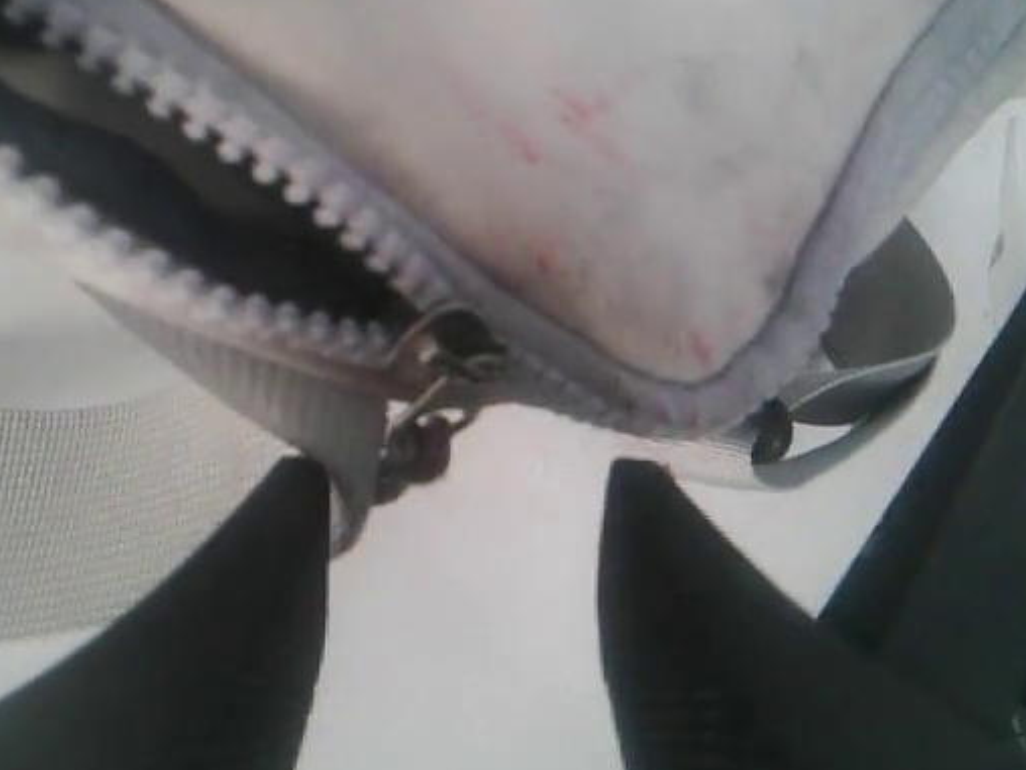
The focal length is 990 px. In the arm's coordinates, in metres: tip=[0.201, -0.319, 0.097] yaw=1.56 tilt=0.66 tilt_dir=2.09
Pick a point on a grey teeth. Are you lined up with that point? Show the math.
Grey teeth: at (188, 100)
Spot straight below the gripper: (242, 414)
Gap right in the image ~ -0.035 m
Gap up in the image ~ 0.048 m
Image right, in the arm's axes = (cos(yaw), sin(yaw)) = (cos(1.56), sin(1.56)) = (0.011, 1.000)
Image up, in the arm's axes = (-sin(yaw), cos(yaw)) = (-1.000, 0.011)
Move = gap right * image right + gap up * image up = -0.035 * (0.011, 1.000) + 0.048 * (-1.000, 0.011) = (-0.048, -0.034) m
New position = tip + move = (0.201, -0.319) + (-0.048, -0.034) = (0.153, -0.353) m
Length of the move = sqrt((-0.048)**2 + (-0.034)**2) = 0.059 m
Lined up (within 0.02 m)? 0.059 >= 0.02, so no
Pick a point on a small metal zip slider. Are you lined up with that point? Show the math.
Small metal zip slider: at (457, 356)
Spot straight below the gripper: (242, 414)
Gap right in the image ~ -0.006 m, after correcting for the viewing angle (in raw pixels, the point is right of the landing spot)
Gap up in the image ~ 0.021 m
Image right, in the arm's axes = (cos(yaw), sin(yaw)) = (cos(1.56), sin(1.56)) = (0.011, 1.000)
Image up, in the arm's axes = (-sin(yaw), cos(yaw)) = (-1.000, 0.011)
Move = gap right * image right + gap up * image up = -0.006 * (0.011, 1.000) + 0.021 * (-1.000, 0.011) = (-0.021, -0.006) m
New position = tip + move = (0.201, -0.319) + (-0.021, -0.006) = (0.180, -0.325) m
Length of the move = sqrt((-0.021)**2 + (-0.006)**2) = 0.022 m
Lined up (within 0.02 m)? 0.022 >= 0.02, so no
